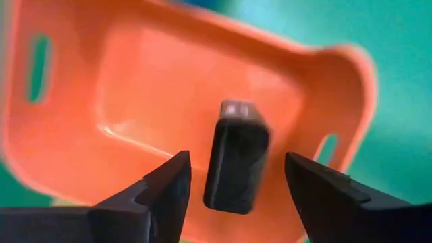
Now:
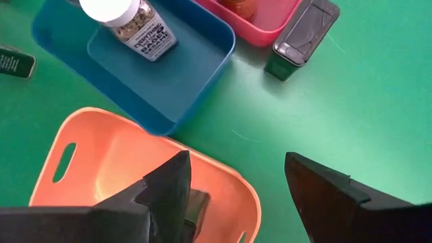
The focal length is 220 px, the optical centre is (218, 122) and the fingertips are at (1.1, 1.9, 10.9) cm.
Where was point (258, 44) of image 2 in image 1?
out of view
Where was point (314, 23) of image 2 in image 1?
out of view
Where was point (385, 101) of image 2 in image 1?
out of view
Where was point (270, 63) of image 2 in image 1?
out of view
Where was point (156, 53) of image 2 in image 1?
out of view
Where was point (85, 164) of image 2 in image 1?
[73, 78]
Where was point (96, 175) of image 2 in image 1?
[94, 95]
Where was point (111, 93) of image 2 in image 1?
out of view
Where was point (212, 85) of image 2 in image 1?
out of view
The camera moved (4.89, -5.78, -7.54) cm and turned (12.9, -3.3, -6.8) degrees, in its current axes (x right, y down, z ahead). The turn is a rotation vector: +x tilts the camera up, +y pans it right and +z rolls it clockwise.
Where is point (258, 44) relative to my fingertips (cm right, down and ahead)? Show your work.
Match in image 1: out of view, so can't triangulate
Estimated depth: about 25.0 cm
Right of the camera = (x - centre x) * depth / focal length = (258 - 218) * 25.0 / 220 = 4.5 cm
Down from the camera = (y - centre y) * depth / focal length = (44 - 122) * 25.0 / 220 = -8.9 cm
Offset = (right, down, depth) - fingertips = (4.5, -8.9, 25.0) - (1.1, 1.9, 10.9) = (3.4, -10.8, 14.1) cm
Between the fingers? no
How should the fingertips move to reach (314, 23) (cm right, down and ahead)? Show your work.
Match in image 1: out of view, so can't triangulate
Estimated depth: about 17.6 cm
Right of the camera = (x - centre x) * depth / focal length = (314 - 218) * 17.6 / 220 = 7.7 cm
Down from the camera = (y - centre y) * depth / focal length = (23 - 122) * 17.6 / 220 = -7.9 cm
Offset = (right, down, depth) - fingertips = (7.7, -7.9, 17.6) - (1.1, 1.9, 10.9) = (6.6, -9.8, 6.7) cm
Between the fingers? no
